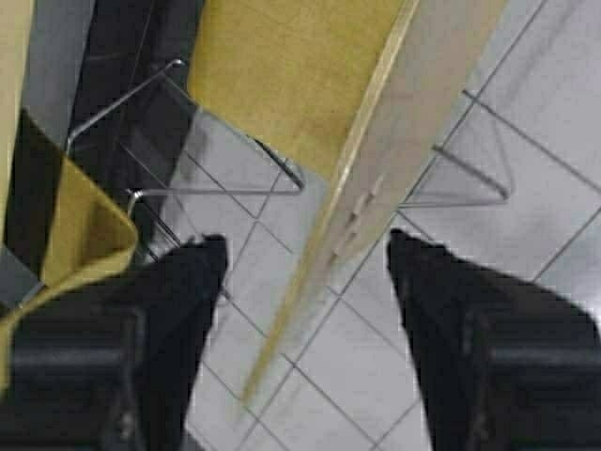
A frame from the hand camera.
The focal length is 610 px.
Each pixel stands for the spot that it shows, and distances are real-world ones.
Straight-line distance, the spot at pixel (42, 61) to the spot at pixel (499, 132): 0.96 metres.
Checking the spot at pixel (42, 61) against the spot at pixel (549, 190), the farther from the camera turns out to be the spot at pixel (42, 61).
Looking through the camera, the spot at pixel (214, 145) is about 1.48 metres away.
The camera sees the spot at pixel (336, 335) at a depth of 1.45 metres.
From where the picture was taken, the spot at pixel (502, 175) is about 1.11 metres away.
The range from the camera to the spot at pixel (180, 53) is 1.44 metres.
